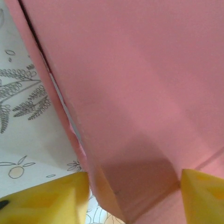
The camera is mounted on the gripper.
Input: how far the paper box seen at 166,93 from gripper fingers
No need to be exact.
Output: 50 millimeters.
